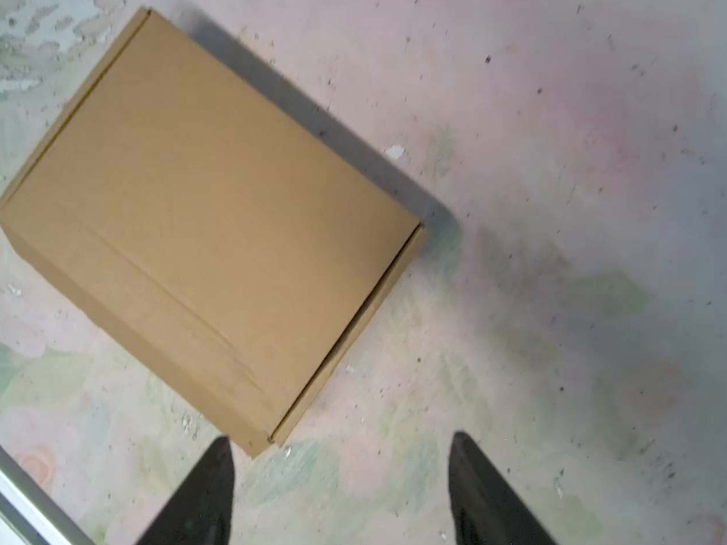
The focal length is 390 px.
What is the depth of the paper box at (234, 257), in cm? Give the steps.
Physical span: about 20.3 cm
Edges: (57, 119), (350, 347)
Span in pixels = sqrt((350 - 57)^2 + (347 - 119)^2) = 371 px
Distance from the camera = focal length * physical span / span in pixels = 390 * 20.3 / 371 = 21.3 cm
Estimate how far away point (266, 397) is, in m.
0.213
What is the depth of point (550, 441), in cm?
25.4
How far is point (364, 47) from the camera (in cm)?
27.0
